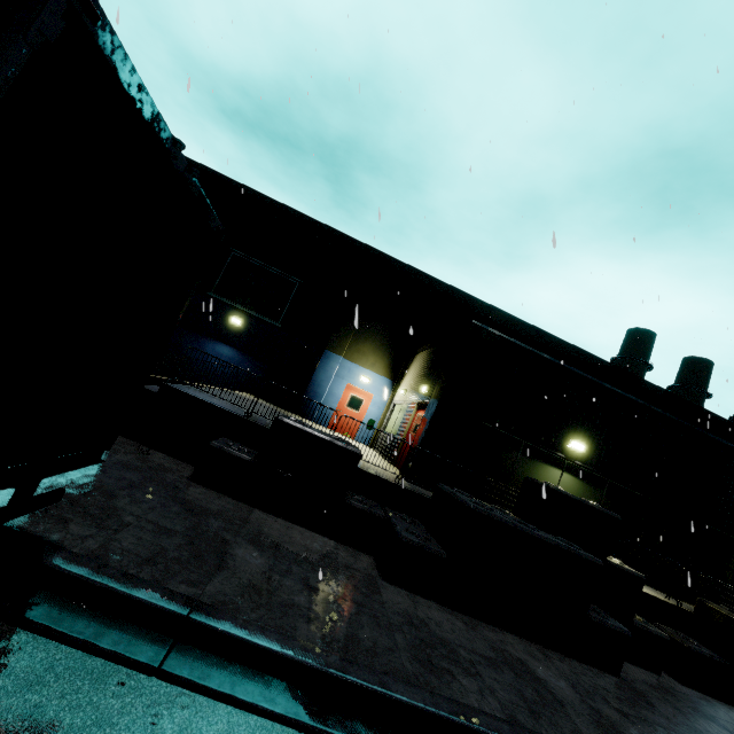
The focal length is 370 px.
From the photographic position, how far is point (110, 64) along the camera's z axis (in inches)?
80.7

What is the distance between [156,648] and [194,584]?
0.81m

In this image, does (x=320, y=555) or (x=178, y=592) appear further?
(x=320, y=555)

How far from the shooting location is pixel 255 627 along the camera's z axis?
12.5 feet

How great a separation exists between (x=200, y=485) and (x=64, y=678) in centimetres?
450

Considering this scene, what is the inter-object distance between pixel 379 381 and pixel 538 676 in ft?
45.6

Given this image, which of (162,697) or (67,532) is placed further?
(67,532)

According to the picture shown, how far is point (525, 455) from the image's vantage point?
438 inches

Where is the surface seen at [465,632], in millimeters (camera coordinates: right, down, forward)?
(1584, 4290, 5930)

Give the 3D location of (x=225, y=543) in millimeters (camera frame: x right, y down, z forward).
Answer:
(-2073, 2576, 5371)

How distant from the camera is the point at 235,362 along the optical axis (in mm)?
18203

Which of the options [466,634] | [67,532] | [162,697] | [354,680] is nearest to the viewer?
[162,697]

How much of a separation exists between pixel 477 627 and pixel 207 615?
4822 mm

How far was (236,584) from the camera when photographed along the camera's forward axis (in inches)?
176

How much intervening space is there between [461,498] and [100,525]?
5.97m

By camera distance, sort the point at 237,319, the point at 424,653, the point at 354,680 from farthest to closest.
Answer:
1. the point at 237,319
2. the point at 424,653
3. the point at 354,680

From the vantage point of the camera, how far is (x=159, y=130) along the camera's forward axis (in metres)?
2.59

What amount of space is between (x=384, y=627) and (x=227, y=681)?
2.36 metres

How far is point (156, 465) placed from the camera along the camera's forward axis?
7.25 meters

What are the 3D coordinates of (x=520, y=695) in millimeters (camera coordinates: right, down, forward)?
(2006, 4305, 4809)

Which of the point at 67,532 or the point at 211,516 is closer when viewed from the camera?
the point at 67,532

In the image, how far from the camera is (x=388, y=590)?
6.24 m

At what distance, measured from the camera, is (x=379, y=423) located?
1834 centimetres
